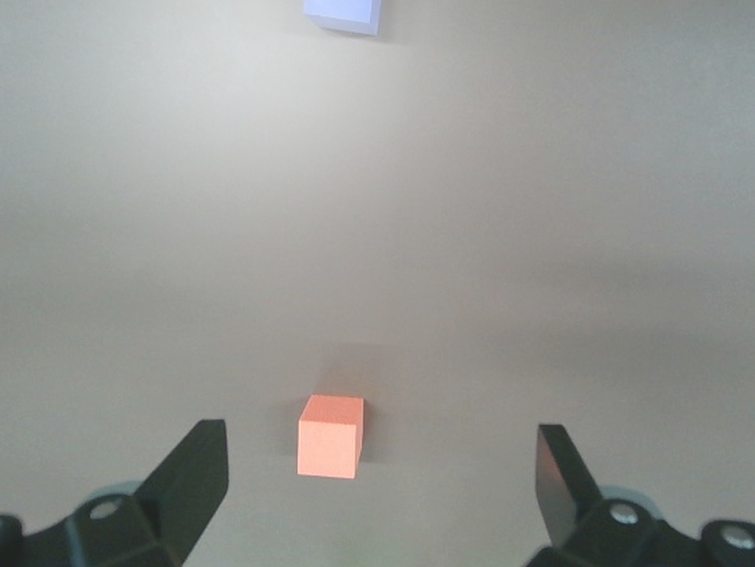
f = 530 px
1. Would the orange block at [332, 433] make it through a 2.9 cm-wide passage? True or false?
False
